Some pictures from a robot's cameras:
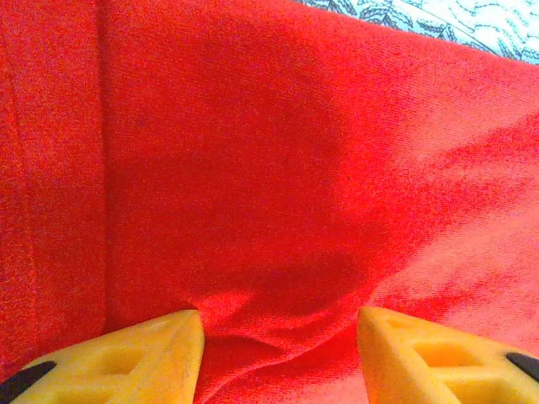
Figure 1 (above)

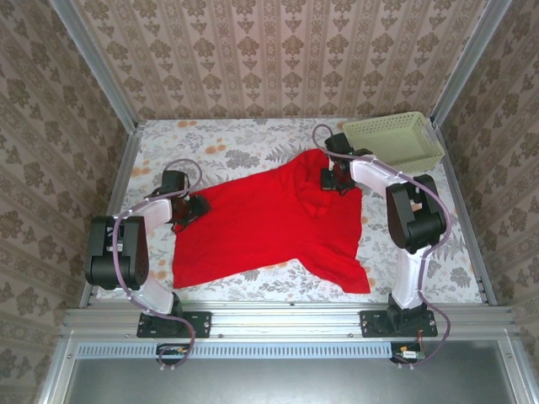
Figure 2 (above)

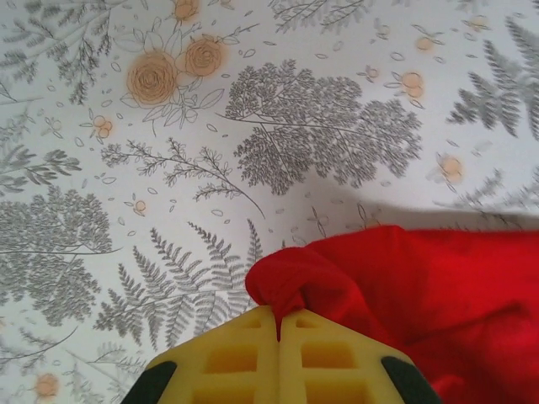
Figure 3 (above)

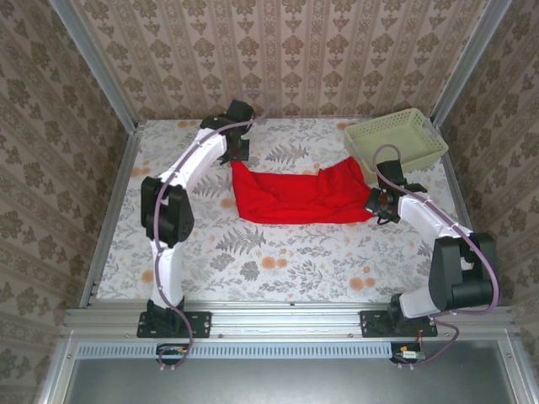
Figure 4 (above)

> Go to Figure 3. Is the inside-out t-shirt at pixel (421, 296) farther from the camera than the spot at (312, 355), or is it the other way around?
The inside-out t-shirt at pixel (421, 296) sits farther back.
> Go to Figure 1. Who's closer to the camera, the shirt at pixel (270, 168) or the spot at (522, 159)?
The shirt at pixel (270, 168) is nearer.
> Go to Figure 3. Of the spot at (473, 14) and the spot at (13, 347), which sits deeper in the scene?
The spot at (13, 347) is farther.
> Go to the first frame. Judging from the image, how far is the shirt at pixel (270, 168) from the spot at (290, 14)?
The distance is about 1.6 inches.
